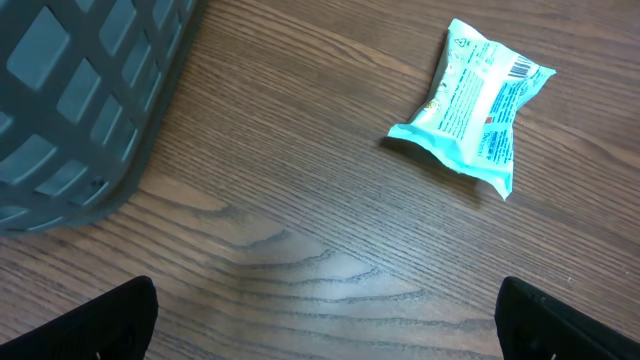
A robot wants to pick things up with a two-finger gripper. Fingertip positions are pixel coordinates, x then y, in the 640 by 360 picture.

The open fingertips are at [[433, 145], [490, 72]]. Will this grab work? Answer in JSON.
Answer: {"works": false, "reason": "too_narrow"}

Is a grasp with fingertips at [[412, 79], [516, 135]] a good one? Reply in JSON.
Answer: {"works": true}

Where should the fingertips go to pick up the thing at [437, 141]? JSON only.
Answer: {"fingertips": [[416, 75], [519, 130]]}

